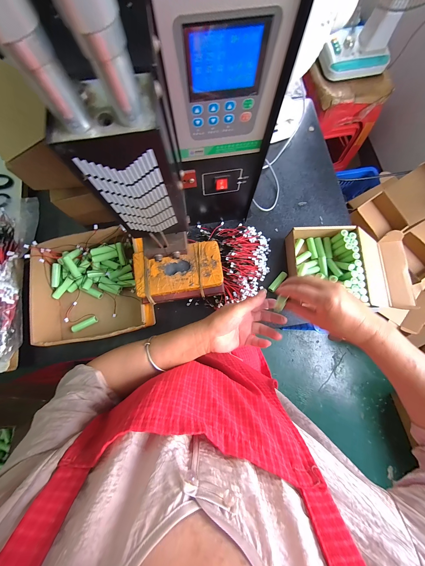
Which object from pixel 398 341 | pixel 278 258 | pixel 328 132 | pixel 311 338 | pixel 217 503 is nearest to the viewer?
pixel 217 503

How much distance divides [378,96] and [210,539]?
1.38 metres

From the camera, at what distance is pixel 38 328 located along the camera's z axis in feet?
1.23

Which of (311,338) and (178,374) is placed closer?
(178,374)

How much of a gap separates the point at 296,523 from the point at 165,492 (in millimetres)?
102

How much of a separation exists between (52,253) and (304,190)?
591mm

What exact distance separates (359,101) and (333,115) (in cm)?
11.1

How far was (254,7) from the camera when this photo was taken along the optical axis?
0.518 feet

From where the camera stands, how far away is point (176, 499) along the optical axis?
15.4 centimetres

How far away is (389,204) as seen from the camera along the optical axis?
77.8 cm

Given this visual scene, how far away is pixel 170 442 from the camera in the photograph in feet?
0.62

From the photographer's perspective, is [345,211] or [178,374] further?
[345,211]

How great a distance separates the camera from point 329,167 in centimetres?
52.5

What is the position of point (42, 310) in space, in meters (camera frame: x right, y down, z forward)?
(-0.325, 0.052, 0.394)

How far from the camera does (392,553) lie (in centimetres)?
15.2

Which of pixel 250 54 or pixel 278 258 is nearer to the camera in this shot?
pixel 250 54

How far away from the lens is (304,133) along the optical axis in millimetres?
537

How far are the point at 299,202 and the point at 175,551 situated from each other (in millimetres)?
566

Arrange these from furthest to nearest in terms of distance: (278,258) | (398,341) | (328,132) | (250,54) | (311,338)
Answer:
(311,338) > (328,132) > (278,258) > (398,341) > (250,54)

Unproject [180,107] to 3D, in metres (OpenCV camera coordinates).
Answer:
(-0.034, -0.187, 0.219)

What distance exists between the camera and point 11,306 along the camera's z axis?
1.265 ft

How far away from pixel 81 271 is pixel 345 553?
0.52 metres

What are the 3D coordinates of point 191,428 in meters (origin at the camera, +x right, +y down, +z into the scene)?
(-0.020, 0.142, 0.201)
